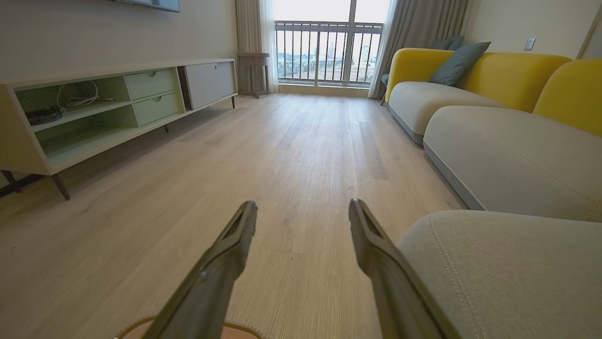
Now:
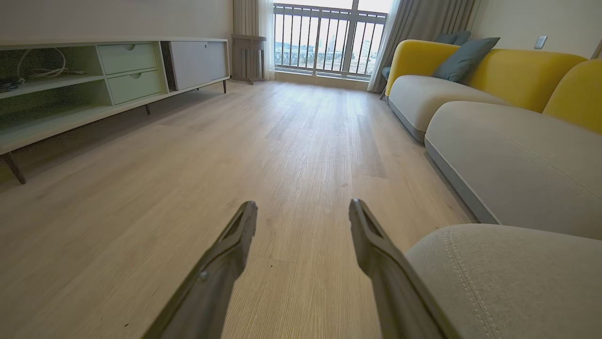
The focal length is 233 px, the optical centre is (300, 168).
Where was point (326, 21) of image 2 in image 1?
[325, 34]
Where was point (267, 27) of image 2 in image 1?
[270, 43]
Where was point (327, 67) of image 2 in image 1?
[328, 76]
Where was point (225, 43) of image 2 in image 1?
[232, 62]
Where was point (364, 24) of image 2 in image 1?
[361, 35]
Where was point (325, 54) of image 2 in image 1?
[326, 64]
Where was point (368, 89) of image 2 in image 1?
[369, 96]
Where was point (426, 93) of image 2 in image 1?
[423, 99]
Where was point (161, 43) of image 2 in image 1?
[177, 68]
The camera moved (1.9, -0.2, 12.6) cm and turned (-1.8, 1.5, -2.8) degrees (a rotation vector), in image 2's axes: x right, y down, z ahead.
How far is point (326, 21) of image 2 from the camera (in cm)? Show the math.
Match in image 1: (325, 34)
Lens distortion: small
Without the rotation = (325, 34) rotated by (1.8, -1.5, 2.8) degrees = (326, 26)
Parallax in y = 26 - 21 = 5 px, too small to triangulate
Depth ~ 346.8 cm
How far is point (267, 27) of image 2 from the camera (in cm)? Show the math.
Match in image 1: (270, 43)
Lens distortion: small
Without the rotation = (270, 43) rotated by (1.8, -1.5, 2.8) degrees = (270, 31)
Parallax in y = 31 - 27 = 4 px, too small to triangulate
Depth ~ 328.0 cm
